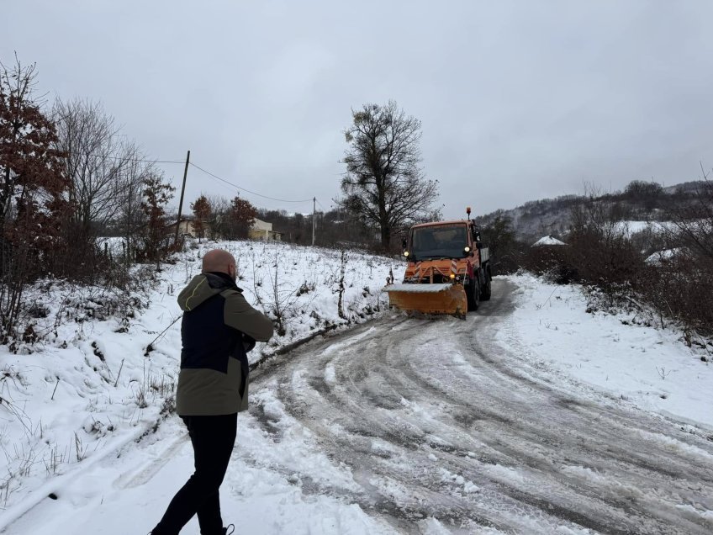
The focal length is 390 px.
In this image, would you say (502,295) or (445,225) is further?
(502,295)

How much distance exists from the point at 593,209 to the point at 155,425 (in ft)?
45.7

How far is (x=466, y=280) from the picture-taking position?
10686 millimetres

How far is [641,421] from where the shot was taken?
171 inches

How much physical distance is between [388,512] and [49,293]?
7035 mm

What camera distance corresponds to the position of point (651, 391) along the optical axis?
5.21 meters

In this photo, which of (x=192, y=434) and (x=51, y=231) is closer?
(x=192, y=434)

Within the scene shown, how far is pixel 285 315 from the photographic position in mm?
9133

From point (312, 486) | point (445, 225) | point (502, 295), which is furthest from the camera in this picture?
point (502, 295)

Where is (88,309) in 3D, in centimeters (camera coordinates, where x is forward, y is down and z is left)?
(662, 71, 456)

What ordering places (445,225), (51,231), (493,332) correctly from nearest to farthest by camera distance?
(51,231)
(493,332)
(445,225)

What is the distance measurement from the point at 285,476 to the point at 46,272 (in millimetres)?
7052

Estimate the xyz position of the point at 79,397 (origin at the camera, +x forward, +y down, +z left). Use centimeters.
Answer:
(455, 152, 324)

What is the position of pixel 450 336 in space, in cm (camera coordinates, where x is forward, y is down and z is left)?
(850, 150, -206)

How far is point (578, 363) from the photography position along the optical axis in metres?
6.47

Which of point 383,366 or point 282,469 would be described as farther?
point 383,366

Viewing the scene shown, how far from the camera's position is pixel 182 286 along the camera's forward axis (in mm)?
9853

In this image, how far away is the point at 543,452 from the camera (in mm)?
3646

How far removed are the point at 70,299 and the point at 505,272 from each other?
39938 millimetres

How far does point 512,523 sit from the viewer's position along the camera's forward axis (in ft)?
8.78

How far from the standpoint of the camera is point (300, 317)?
30.8 ft

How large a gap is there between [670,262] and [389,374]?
6.67 m

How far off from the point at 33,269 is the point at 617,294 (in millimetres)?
12998
